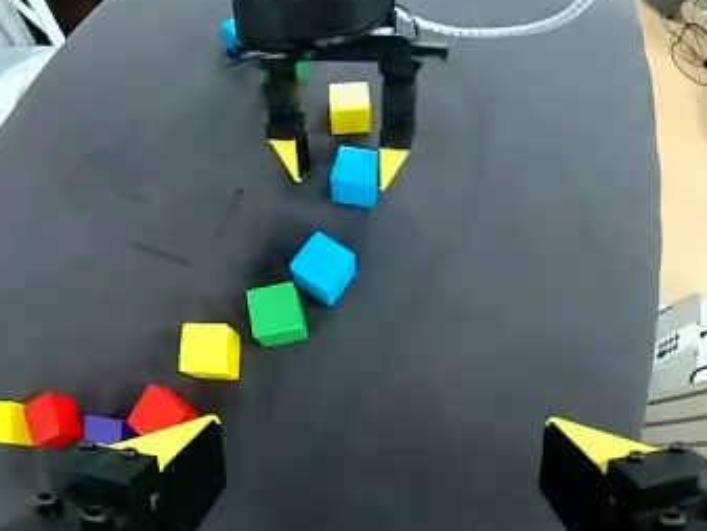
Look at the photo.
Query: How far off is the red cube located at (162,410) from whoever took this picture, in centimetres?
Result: Approximately 22.8 cm.
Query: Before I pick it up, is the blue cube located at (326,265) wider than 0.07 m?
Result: No.
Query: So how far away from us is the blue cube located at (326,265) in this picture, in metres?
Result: Approximately 0.267 m.
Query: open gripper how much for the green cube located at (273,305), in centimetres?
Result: Approximately 3.3 cm.
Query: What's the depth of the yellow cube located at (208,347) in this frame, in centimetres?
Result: Approximately 24.5 cm.
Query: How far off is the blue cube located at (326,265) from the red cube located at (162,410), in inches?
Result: Approximately 5.3 in.
